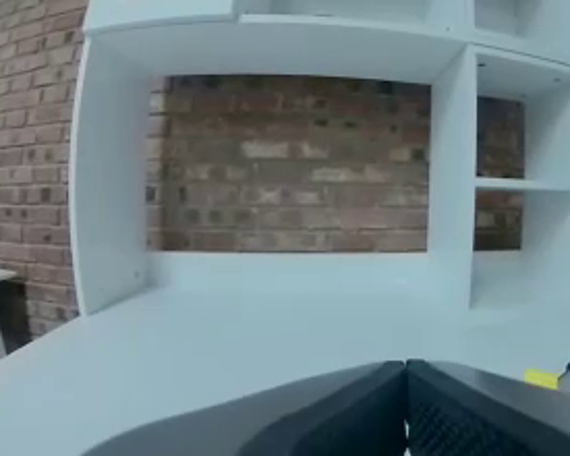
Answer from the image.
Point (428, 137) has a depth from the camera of seventy-five centimetres.
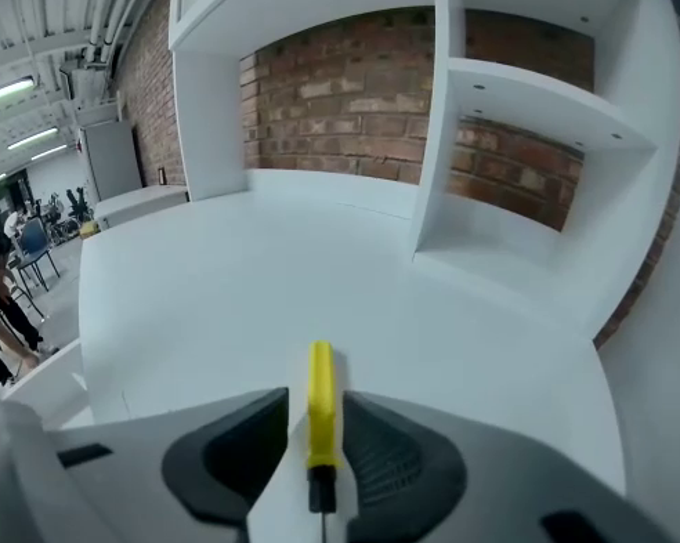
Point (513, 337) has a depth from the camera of eighteen centimetres.
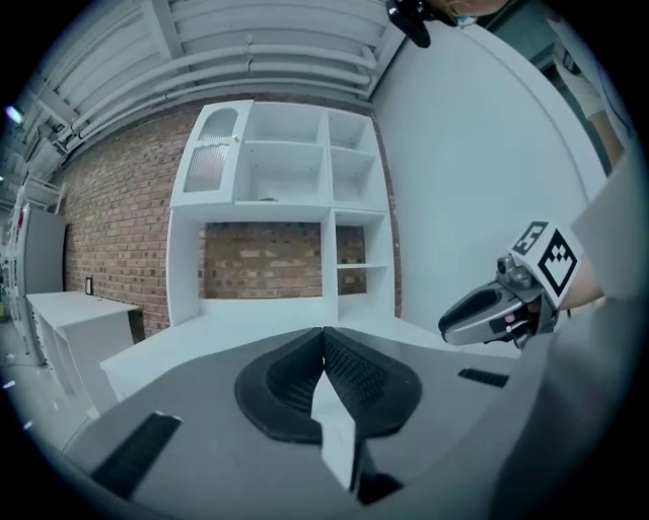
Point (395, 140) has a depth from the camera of ninety-nine centimetres.
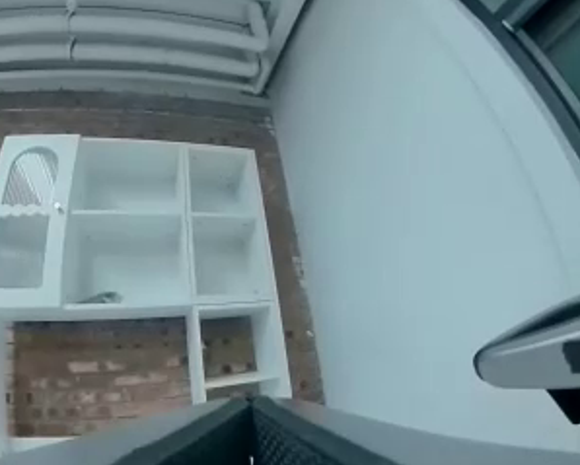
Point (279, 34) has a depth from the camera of one hundred fifty-six centimetres.
